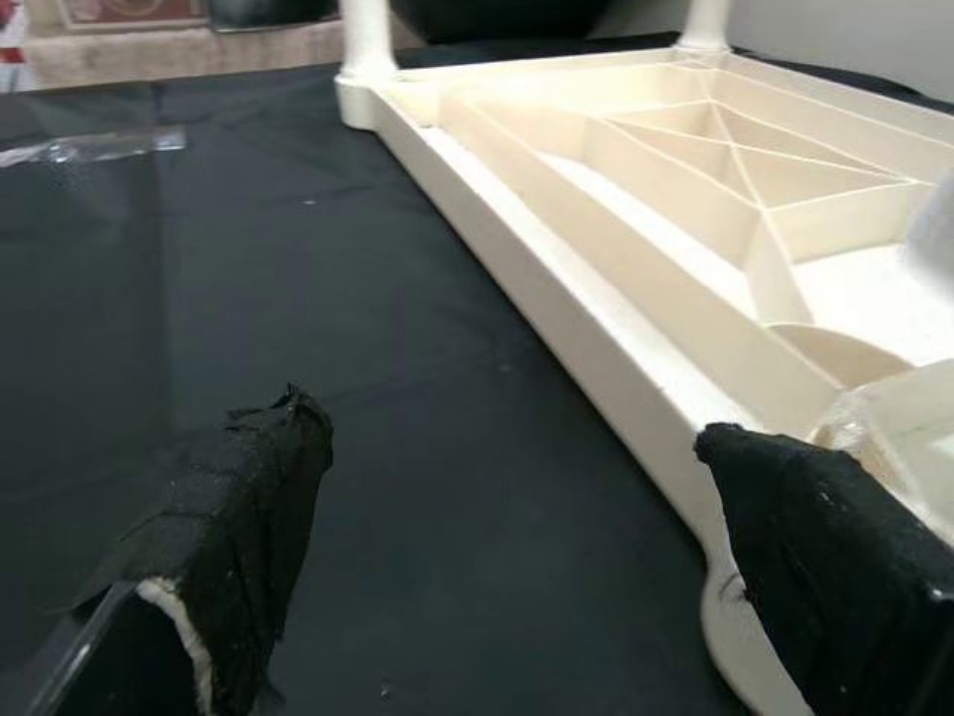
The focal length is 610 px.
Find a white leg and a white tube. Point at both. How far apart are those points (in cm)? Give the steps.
White leg: at (368, 66), depth ~ 49.0 cm
White tube: at (707, 33), depth ~ 55.1 cm
Gap across the image ~ 30.5 cm
Depth gap = 55.1 - 49.0 = 6.1 cm
Straight-line distance = sqrt(gap across the image**2 + depth gap**2) = sqrt(30.5**2 + 6.1**2) = 31.1 cm
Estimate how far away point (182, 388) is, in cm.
25.1
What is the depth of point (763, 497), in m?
0.083
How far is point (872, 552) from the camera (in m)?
0.064
